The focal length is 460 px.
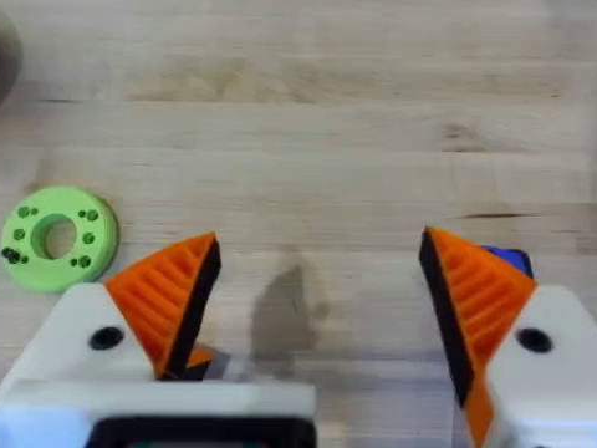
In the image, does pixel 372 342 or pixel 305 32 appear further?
pixel 305 32

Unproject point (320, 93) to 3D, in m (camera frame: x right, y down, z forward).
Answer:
(0.020, -0.121, 0.421)

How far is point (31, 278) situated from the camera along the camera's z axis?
14.56 inches

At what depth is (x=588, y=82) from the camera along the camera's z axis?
1.376ft

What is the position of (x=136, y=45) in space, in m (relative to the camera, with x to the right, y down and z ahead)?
(-0.155, -0.171, 0.435)

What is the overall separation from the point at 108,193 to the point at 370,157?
23.3 cm

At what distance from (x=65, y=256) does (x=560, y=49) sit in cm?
48.3

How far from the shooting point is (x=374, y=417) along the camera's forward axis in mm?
361

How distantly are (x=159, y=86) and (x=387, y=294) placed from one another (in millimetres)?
281

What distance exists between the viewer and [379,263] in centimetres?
38.7

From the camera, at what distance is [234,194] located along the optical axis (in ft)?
1.318

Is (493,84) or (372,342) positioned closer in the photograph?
(372,342)

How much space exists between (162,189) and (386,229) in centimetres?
19.9

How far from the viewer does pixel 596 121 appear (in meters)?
0.411

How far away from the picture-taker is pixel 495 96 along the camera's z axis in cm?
41.8

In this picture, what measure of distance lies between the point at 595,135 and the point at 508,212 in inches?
4.47

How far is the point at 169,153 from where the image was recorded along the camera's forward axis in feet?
1.348

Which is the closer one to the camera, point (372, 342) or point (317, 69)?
point (372, 342)

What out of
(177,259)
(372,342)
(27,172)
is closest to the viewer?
(177,259)

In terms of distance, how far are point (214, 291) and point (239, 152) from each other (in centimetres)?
12.5

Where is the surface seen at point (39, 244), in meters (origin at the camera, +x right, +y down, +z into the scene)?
(-0.215, 0.017, 0.382)

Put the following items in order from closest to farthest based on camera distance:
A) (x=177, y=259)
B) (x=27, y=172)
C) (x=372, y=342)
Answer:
(x=177, y=259), (x=372, y=342), (x=27, y=172)

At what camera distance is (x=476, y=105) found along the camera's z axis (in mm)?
416
